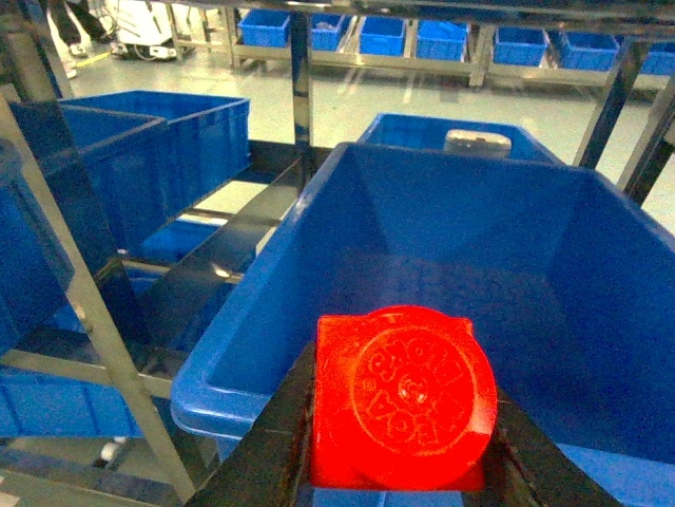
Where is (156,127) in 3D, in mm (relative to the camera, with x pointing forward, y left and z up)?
(632, 282, 203)

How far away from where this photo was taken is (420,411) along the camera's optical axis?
0.069m

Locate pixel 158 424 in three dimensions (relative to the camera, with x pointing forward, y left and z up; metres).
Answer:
(0.503, 0.222, -0.194)

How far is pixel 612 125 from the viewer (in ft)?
2.912

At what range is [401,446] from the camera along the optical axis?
6.7 centimetres

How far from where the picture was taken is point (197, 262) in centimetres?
57.1

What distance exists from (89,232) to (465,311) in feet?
1.433

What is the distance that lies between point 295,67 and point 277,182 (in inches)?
10.47

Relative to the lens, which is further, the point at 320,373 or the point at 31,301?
the point at 31,301

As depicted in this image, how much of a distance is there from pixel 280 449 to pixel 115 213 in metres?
0.612

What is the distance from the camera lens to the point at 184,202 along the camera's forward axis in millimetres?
807

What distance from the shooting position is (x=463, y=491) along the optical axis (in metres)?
0.072

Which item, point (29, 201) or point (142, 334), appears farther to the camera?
point (142, 334)

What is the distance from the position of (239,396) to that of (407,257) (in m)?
0.493

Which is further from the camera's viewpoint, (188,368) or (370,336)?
(188,368)

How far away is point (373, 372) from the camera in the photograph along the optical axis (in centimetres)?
7.3

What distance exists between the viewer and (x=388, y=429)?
68mm
